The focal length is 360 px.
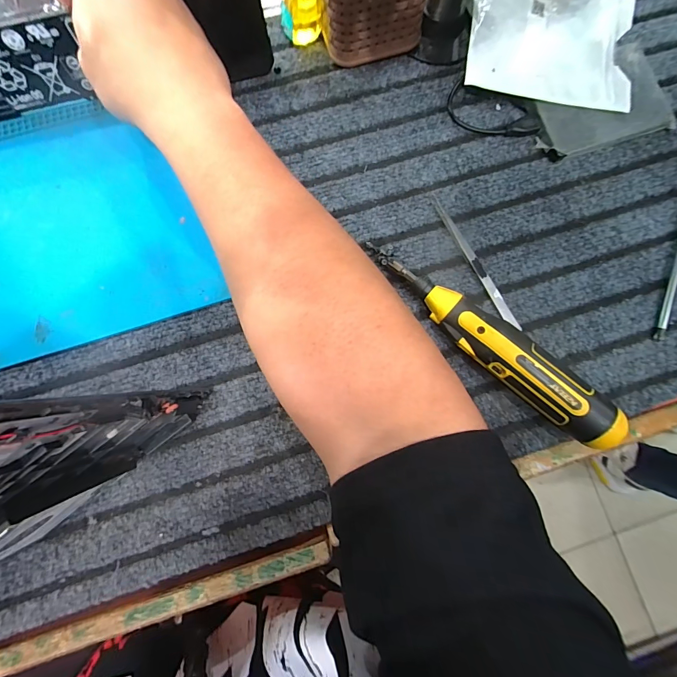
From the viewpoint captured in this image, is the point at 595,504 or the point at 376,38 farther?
the point at 595,504

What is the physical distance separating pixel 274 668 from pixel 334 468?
0.147 metres

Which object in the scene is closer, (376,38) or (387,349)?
(387,349)

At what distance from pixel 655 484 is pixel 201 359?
108.2cm

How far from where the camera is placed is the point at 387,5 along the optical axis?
28.0 cm

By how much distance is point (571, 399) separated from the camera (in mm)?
250

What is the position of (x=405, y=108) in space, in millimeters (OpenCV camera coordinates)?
(61, -210, 322)

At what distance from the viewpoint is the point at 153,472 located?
0.907 ft

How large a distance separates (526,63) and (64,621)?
1.878 feet

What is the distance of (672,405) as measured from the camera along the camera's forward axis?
11.65 inches

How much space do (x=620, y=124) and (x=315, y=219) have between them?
306 millimetres

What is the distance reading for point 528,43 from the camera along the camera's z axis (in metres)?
0.307

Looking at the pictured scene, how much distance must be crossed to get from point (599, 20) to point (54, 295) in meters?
0.528

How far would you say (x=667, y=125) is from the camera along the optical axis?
12.63 inches

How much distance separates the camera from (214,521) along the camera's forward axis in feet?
0.896

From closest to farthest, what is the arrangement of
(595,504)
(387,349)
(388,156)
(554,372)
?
(387,349)
(554,372)
(388,156)
(595,504)

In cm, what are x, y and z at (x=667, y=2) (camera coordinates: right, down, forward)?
(32.8, -33.6, 35.0)

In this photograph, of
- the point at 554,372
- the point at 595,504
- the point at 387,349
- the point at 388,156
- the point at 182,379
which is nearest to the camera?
the point at 387,349

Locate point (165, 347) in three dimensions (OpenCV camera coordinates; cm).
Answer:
(-13.9, 0.6, 28.9)

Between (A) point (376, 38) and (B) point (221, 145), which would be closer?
(B) point (221, 145)

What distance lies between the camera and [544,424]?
0.942 ft

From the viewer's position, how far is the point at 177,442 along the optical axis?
0.279 m
